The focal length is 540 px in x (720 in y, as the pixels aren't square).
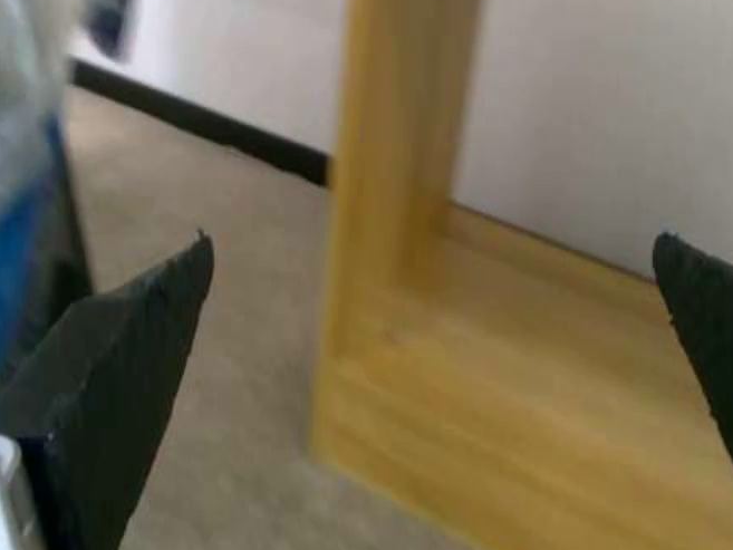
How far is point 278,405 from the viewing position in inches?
29.73

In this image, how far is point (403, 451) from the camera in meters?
0.63

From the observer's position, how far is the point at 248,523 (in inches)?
23.87

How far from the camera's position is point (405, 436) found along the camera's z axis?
0.63 meters

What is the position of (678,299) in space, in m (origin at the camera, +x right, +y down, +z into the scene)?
(0.067, 0.004, 0.112)

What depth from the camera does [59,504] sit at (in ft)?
0.25

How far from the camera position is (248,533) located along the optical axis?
59.6cm

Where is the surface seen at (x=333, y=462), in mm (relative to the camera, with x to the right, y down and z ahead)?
(-40, 172, 677)

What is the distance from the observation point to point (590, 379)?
2.255 ft

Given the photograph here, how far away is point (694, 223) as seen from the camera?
972 millimetres

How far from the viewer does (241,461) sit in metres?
0.67
